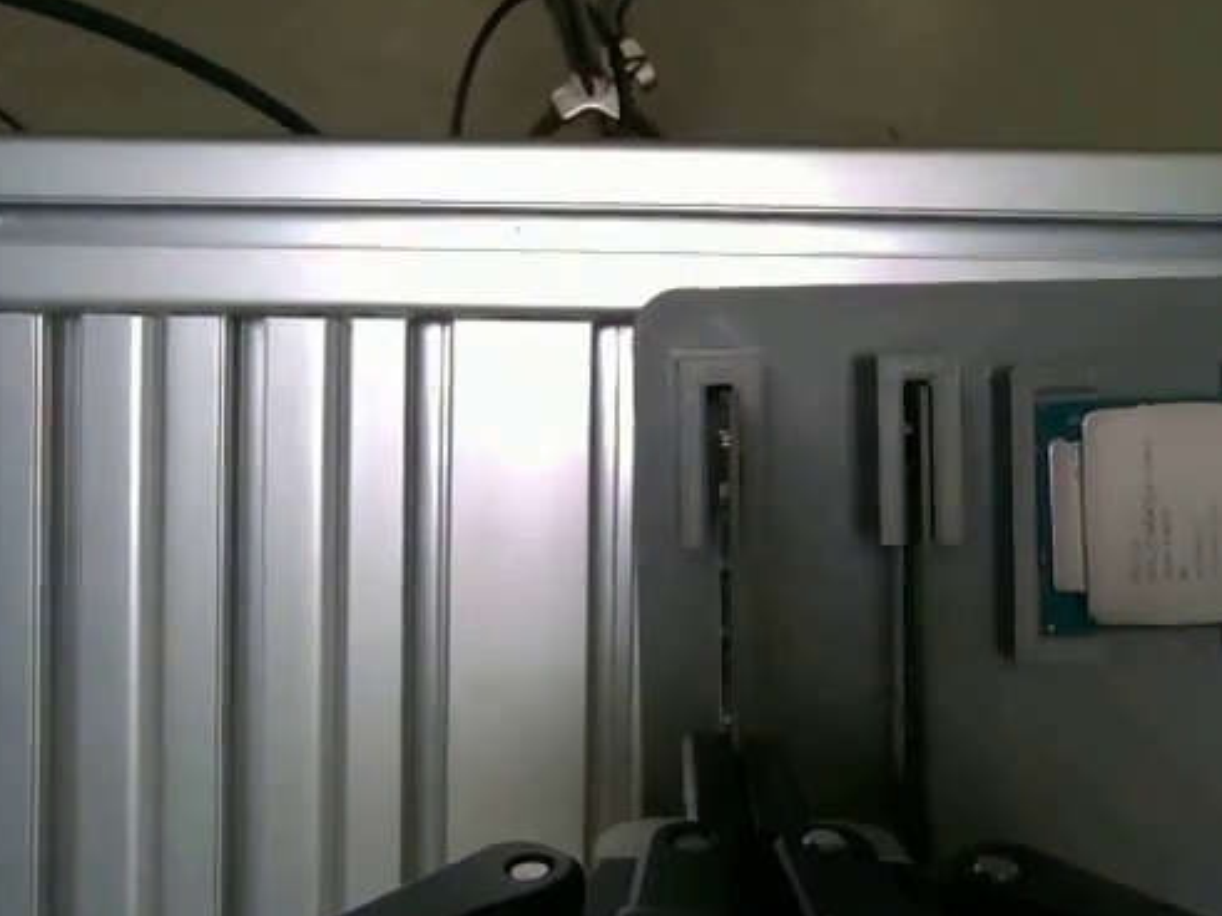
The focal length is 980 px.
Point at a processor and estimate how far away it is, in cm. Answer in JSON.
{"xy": [1178, 509], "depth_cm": 18.6}
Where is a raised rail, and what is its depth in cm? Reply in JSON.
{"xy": [359, 185], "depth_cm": 21.0}
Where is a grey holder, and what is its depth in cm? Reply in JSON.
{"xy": [1106, 785], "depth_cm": 19.9}
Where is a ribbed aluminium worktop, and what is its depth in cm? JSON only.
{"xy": [235, 608], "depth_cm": 21.1}
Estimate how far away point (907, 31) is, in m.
1.069
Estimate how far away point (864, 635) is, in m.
0.199
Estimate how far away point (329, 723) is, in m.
0.211
